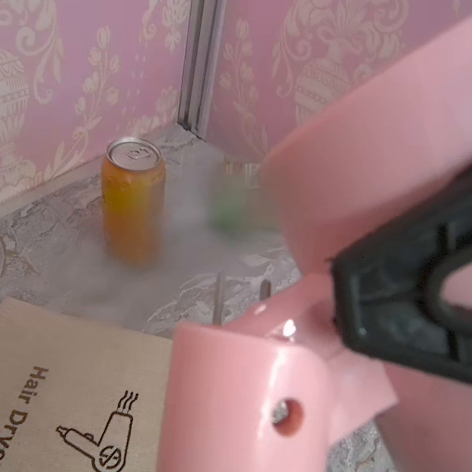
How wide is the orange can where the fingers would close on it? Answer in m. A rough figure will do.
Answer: Looks like 0.06 m.
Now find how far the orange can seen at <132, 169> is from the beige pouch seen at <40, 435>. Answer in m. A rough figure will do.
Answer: That's roughly 0.24 m.
